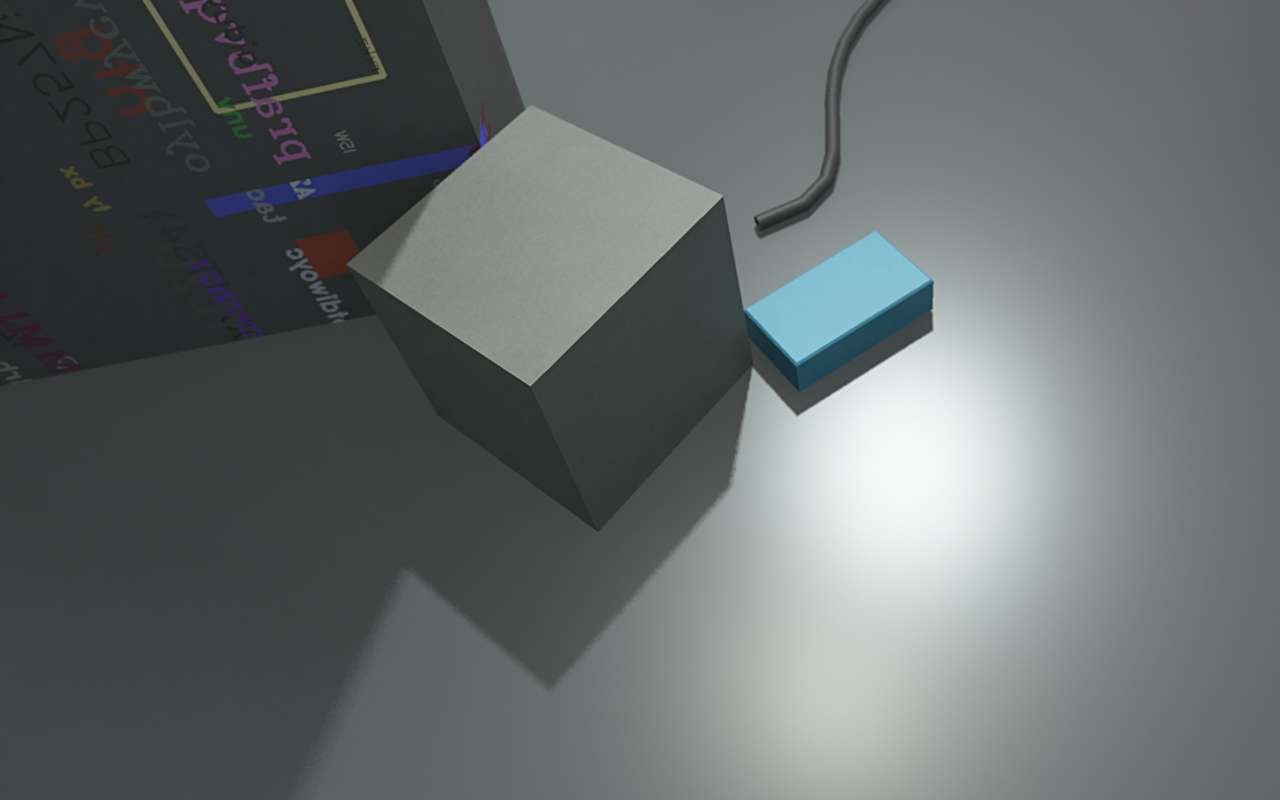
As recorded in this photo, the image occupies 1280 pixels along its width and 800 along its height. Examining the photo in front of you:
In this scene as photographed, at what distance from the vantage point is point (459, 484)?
23.2 centimetres

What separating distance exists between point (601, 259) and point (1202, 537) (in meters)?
0.117

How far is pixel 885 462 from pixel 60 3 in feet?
0.567

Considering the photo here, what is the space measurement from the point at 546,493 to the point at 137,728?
91 millimetres

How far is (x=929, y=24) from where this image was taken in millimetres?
288

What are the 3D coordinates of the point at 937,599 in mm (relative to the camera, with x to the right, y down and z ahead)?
(54, 36, 197)

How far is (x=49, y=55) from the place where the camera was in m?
0.201

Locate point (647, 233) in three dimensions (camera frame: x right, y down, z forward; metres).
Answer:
(0.001, -0.029, 0.194)

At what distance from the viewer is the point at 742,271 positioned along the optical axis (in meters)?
0.251

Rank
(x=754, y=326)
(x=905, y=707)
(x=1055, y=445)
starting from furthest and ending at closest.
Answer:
(x=754, y=326), (x=1055, y=445), (x=905, y=707)

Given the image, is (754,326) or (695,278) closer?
(695,278)

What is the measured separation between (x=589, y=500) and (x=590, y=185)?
0.060 metres

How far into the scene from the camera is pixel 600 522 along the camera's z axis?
21.8cm

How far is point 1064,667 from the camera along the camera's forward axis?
0.186m

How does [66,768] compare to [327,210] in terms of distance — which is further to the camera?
[327,210]

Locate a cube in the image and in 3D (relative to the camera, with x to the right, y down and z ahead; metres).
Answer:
(564, 308), at (-0.013, -0.016, 0.187)

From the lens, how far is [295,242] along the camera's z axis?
0.798ft

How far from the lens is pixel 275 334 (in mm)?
268
